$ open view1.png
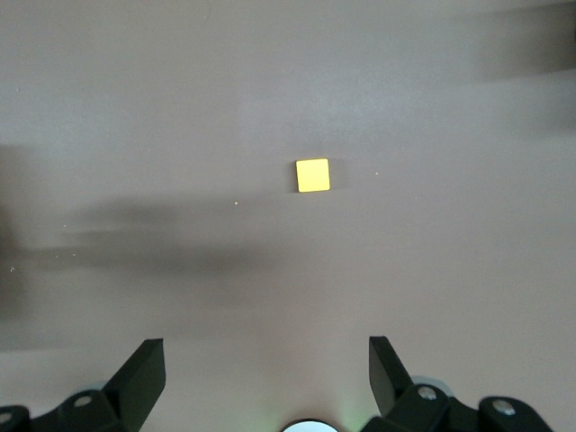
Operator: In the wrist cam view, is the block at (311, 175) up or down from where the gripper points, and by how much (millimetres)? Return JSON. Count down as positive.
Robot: {"down_mm": -81}
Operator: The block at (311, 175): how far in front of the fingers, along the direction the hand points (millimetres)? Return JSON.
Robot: {"result_mm": 402}
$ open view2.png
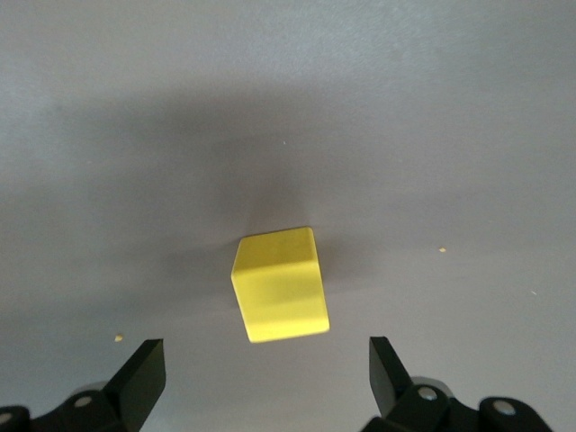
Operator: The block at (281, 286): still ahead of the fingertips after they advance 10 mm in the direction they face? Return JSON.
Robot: {"result": true}
